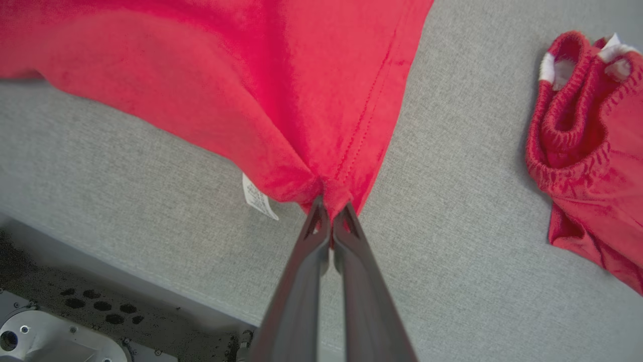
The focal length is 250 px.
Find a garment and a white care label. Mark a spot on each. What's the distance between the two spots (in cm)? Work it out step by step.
Garment: at (585, 128), depth ~ 16.7 cm
White care label: at (255, 196), depth ~ 15.7 cm
Gap across the image ~ 23.5 cm
Depth gap = 16.7 - 15.7 = 1.0 cm
Straight-line distance = sqrt(gap across the image**2 + depth gap**2) = sqrt(23.5**2 + 1.0**2) = 23.5 cm
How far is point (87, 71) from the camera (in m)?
0.136
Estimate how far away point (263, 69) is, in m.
0.153
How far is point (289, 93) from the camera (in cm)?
15.1
